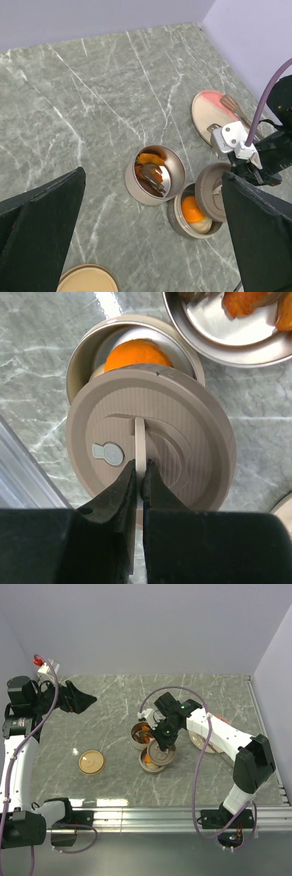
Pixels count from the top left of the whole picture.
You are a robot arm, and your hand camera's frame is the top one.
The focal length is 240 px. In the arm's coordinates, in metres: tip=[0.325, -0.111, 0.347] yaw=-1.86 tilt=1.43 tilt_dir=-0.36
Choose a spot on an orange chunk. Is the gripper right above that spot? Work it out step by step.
Orange chunk: at (192, 208)
Going straight down, the gripper lands at: (81, 246)
Offset right in the image ≈ 0.198 m
Offset up in the image ≈ 0.078 m
Image right, in the arm's axes = (cos(yaw), sin(yaw)) = (cos(-1.86), sin(-1.86)) = (-0.285, -0.958)
Image up, in the arm's axes = (-sin(yaw), cos(yaw)) = (0.958, -0.285)
Move = offset right × image right + offset up × image up = 0.198 × (-0.285, -0.958) + 0.078 × (0.958, -0.285) = (0.018, -0.212) m
Goal = tip + move = (0.325, -0.111) + (0.018, -0.212) = (0.343, -0.323) m
Distance to move = √(0.018² + (-0.212)²) = 0.213 m
Lined up (within 0.02 m)? 0.213 ≥ 0.02, so no
